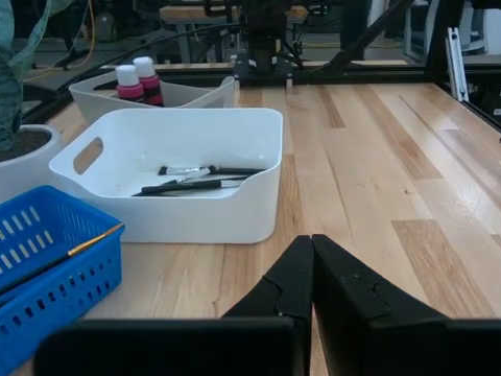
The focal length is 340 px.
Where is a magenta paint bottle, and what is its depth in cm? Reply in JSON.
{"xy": [143, 63], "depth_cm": 47.2}
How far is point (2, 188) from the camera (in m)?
0.302
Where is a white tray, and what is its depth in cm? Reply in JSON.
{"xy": [227, 137], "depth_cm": 39.1}
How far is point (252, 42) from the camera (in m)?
0.661
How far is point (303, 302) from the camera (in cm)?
6.4
